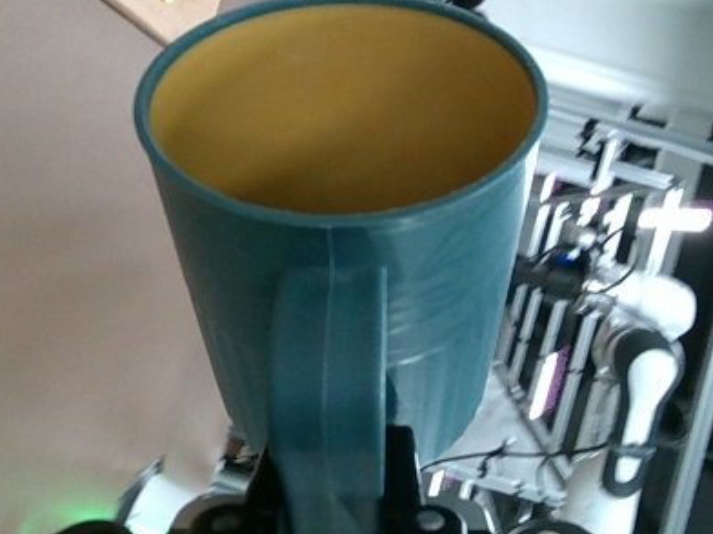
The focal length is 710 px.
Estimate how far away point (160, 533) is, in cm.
111.2
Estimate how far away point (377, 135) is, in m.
0.180
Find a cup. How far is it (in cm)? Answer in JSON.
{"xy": [341, 140], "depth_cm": 17.9}
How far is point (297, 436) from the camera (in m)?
0.110
